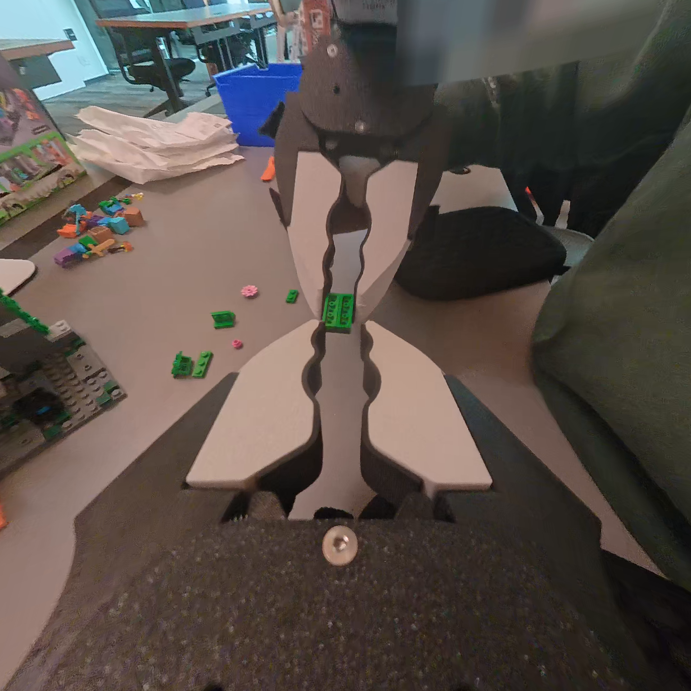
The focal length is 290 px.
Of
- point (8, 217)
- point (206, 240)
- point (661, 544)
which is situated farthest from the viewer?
point (8, 217)

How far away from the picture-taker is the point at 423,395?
3.40 inches

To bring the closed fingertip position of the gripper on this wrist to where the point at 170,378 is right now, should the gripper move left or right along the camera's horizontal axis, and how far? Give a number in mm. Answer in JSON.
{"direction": "left", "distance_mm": 134}

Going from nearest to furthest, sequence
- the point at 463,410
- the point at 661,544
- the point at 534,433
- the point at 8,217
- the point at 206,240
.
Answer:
1. the point at 463,410
2. the point at 661,544
3. the point at 534,433
4. the point at 206,240
5. the point at 8,217

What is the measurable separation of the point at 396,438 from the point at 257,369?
0.163 ft

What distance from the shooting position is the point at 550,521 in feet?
0.187

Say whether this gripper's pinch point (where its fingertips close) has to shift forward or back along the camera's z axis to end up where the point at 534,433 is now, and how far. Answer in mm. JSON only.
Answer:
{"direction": "forward", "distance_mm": 49}

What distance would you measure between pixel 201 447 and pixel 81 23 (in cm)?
702.2

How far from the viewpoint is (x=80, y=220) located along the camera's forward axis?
36.0cm

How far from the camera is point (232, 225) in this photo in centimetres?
36.9

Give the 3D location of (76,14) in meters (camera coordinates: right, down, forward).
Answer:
(-3.670, -4.519, 3.955)

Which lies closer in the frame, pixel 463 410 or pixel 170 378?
pixel 463 410

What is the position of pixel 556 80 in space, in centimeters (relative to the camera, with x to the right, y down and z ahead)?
(16.6, -20.8, 22.8)

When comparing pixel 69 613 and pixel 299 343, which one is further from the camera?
pixel 299 343

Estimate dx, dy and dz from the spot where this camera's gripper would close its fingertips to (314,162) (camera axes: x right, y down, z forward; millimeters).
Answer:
(-16, -93, 18)

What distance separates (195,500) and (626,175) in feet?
3.520

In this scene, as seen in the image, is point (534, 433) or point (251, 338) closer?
point (534, 433)

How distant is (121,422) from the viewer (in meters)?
0.202

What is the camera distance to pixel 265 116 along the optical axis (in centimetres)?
51.2

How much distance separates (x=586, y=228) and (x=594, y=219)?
0.028 m

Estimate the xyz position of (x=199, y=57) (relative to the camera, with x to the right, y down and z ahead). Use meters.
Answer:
(-1.656, -3.258, 3.282)

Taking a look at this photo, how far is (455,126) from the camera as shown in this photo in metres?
0.235

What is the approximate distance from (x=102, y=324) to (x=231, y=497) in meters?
0.286

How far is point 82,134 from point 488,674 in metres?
0.801

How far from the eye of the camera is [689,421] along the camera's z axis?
12.7cm

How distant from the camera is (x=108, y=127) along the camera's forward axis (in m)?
0.477

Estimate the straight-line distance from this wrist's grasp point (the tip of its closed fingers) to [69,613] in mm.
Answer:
119
